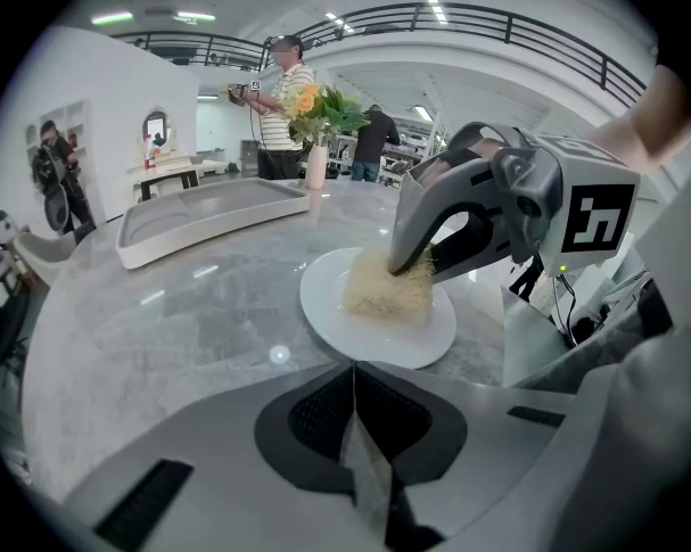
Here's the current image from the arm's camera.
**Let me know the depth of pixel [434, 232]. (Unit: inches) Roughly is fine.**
Close to 5 in.

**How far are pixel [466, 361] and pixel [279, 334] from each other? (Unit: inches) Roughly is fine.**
That's roughly 6 in.

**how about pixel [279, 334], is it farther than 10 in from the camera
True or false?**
false

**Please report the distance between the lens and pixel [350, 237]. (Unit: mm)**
Maybe 263 mm.

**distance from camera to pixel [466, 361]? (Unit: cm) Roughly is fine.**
The camera is 12 cm from pixel [466, 361].

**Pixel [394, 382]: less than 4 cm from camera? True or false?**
false

